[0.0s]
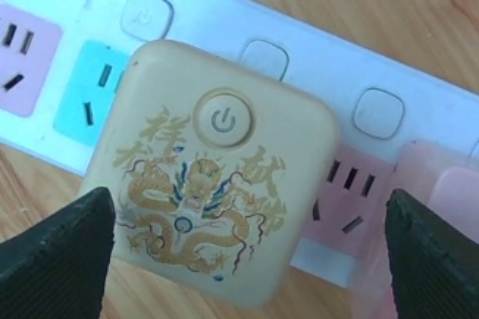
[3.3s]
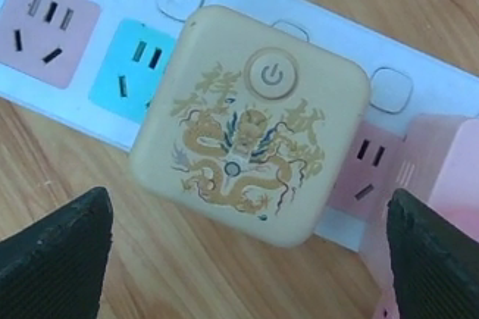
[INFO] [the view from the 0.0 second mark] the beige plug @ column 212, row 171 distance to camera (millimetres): 155
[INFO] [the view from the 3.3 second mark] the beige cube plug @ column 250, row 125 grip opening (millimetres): 55
